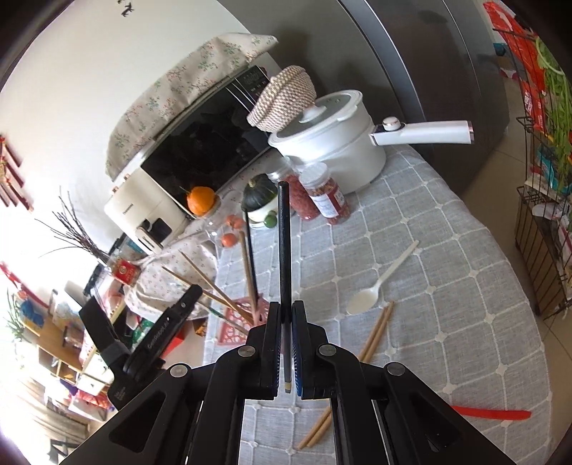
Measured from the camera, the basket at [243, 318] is 33.3 cm away.
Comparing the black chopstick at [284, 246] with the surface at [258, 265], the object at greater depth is the surface at [258, 265].
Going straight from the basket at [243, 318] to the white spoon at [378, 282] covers 21.5 cm.
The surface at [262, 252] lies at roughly 52.6 cm from the camera.
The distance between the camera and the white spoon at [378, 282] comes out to 30.4 cm.
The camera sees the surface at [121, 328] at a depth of 88.1 cm.
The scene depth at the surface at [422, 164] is 38.1 cm.
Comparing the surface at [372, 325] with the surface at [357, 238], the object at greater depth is the surface at [357, 238].
